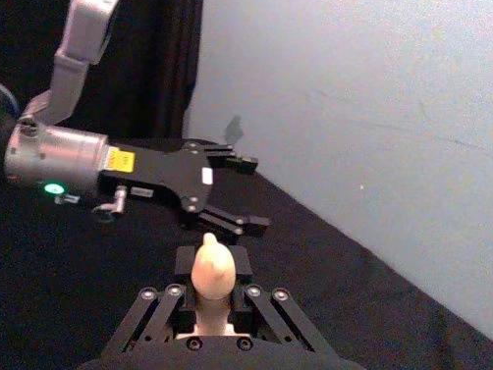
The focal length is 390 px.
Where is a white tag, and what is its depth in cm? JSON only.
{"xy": [207, 172], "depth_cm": 35.1}
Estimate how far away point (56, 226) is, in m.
0.475
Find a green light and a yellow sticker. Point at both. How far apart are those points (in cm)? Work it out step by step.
Green light: pixel (52, 188), depth ~ 32.6 cm
Yellow sticker: pixel (120, 160), depth ~ 33.8 cm
Gap across the image ~ 6.0 cm
Depth gap = 33.8 - 32.6 = 1.2 cm
Distance = sqrt(gap across the image**2 + depth gap**2) = sqrt(6.0**2 + 1.2**2) = 6.1 cm
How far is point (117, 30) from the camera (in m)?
0.907
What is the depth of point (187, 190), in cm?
32.9
